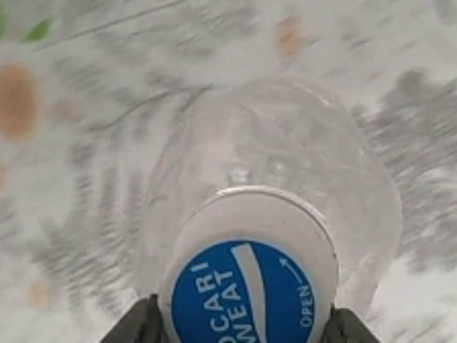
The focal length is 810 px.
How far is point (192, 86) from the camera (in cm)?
41.8
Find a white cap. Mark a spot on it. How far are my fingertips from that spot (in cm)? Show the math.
Where the fingertips would meet: at (247, 320), depth ≈ 14.9 cm
White cap: at (249, 280), depth ≈ 14.2 cm
Forward = object depth − fingertip depth = 14.2 − 14.9 = -0.7 cm
Right of the fingertips ≈ 0.0 cm
Down from the fingertips ≈ -0.8 cm
Distance = √(forward² + right² + down²) = √((-0.7)² + 0.0² + (-0.8)²) = 1.1 cm
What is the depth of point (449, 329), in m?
0.365
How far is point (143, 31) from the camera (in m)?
0.428
